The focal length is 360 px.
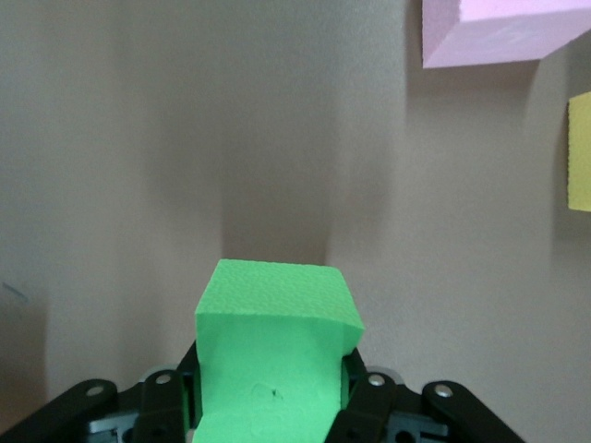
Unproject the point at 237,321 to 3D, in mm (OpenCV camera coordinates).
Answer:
(-21, 34, 125)

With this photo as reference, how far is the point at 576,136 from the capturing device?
0.19 m

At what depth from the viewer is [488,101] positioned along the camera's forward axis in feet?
0.65

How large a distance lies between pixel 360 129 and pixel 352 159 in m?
0.02

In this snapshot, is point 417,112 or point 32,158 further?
point 32,158

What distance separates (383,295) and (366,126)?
0.331ft

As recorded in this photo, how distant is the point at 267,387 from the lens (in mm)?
131

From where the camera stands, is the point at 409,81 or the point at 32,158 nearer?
the point at 409,81

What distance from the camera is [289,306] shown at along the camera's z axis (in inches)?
5.20

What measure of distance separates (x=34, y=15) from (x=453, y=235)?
0.28 metres

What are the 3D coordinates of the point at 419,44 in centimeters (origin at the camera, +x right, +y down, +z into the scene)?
(6.8, -10.1, 19.9)

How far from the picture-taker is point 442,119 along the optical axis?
0.662ft

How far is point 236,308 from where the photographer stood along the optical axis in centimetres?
12.7

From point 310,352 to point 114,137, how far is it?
180mm

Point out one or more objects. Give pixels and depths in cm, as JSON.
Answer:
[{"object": "green block", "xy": [271, 355], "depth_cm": 12.8}]

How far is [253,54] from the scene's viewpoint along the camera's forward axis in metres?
0.21

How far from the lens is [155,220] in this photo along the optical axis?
0.22 metres
